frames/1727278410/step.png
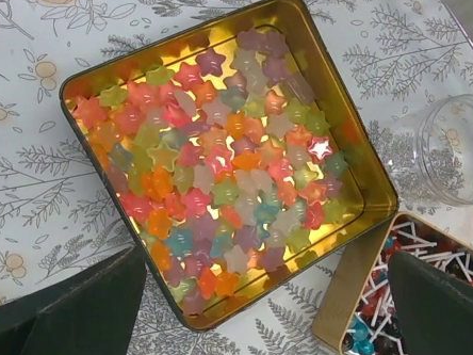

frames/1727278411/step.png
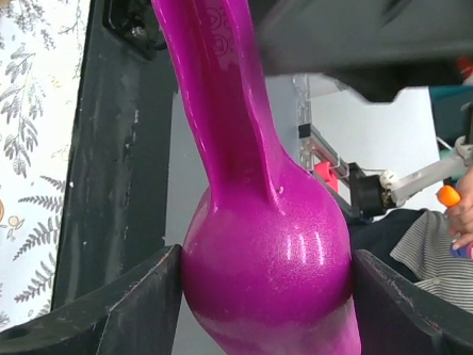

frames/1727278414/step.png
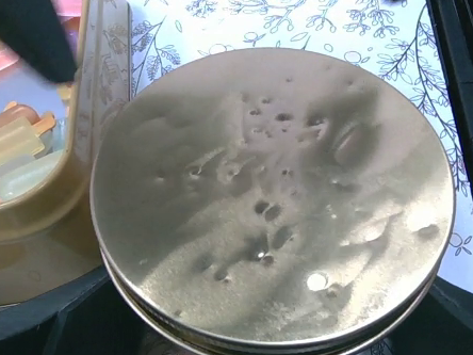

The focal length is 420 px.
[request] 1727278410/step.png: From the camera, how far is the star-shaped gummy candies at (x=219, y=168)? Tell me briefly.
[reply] Somewhere near 0.302 m.
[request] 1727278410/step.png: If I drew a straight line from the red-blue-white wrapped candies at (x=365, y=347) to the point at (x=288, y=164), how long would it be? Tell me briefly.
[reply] roughly 0.155 m
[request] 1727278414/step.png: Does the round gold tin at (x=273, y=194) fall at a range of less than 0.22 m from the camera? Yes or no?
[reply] Yes.
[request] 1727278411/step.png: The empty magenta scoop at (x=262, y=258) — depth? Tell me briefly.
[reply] Close to 0.119 m.
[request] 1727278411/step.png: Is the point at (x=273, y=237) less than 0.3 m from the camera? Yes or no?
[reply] Yes.
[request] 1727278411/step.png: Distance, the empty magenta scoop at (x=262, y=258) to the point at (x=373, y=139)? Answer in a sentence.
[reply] That's roughly 1.591 m.
